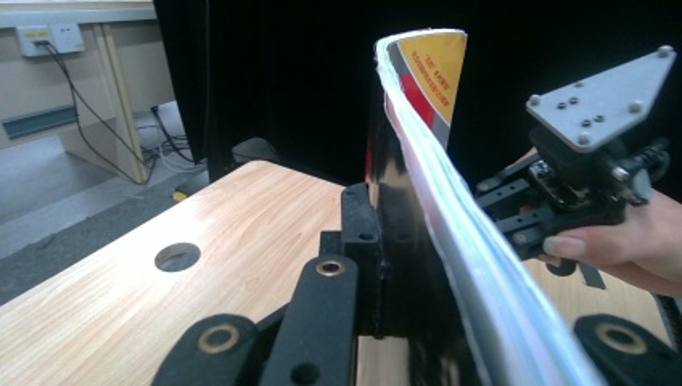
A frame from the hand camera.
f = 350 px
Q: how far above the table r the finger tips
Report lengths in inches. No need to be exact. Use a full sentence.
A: To bring its tips level with the table, the hand must descend 9 inches.
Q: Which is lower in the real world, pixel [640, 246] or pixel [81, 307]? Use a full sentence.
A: The one that's lower is pixel [81, 307].
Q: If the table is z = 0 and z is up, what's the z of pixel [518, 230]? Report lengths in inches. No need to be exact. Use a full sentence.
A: Pixel [518, 230] is 6 inches above the table.
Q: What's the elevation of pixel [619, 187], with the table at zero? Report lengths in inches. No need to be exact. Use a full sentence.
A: Relative to the table, the height of pixel [619, 187] is 8 inches.
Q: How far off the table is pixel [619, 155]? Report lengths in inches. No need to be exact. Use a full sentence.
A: Measured up from the table, pixel [619, 155] is at 9 inches.
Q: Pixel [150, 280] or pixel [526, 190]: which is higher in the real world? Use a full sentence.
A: Of pixel [150, 280] and pixel [526, 190], pixel [526, 190] is higher.
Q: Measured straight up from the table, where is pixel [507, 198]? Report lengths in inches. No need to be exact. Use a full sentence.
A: Pixel [507, 198] is 6 inches above the table.
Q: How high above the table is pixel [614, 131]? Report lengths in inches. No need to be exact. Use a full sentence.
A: Pixel [614, 131] is 9 inches above the table.
